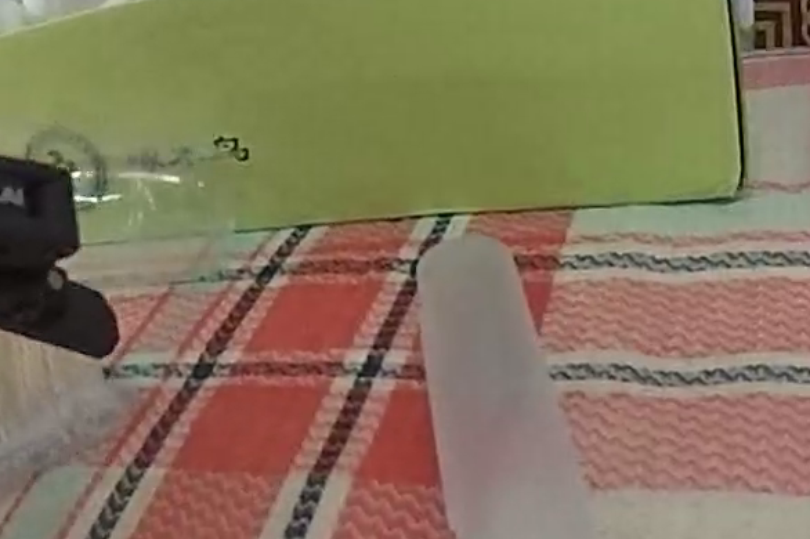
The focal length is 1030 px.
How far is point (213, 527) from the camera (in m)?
0.228
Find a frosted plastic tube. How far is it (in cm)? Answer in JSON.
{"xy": [519, 503], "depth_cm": 21.5}
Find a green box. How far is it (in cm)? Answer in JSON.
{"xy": [566, 67], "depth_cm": 28.5}
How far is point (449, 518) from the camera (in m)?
0.215
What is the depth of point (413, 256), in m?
0.311
